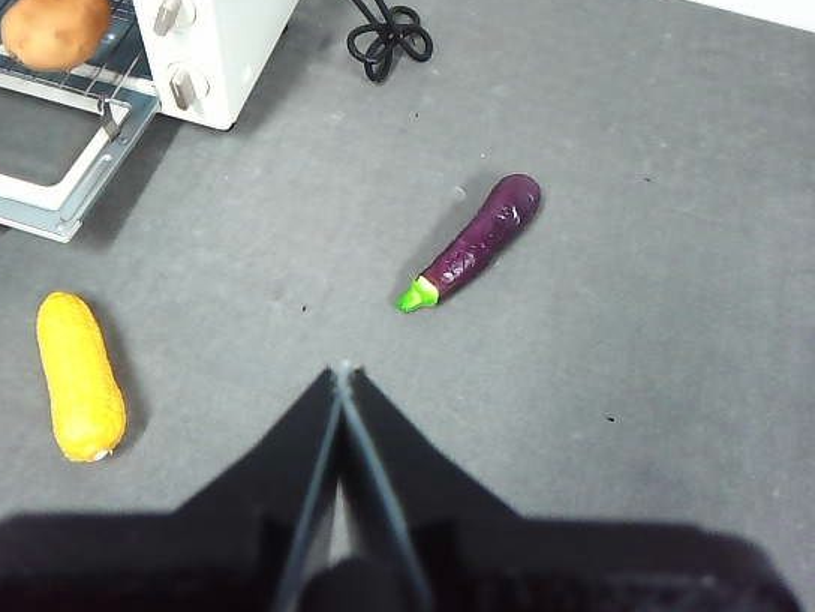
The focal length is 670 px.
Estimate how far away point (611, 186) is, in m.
0.626
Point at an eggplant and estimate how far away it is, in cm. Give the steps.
Location: (510, 206)
Endpoints: (459, 237), (488, 263)
Size in pixels = sqrt((488 - 459)^2 + (263 - 237)^2) = 39 px
Actual size: about 3.2 cm
Distance from the camera = focal length * actual size / size in pixels = 670 * 3.2 / 39 = 55.0 cm
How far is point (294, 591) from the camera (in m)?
0.079
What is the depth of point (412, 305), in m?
0.534
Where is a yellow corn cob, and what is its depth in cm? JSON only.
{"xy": [87, 405], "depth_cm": 44.9}
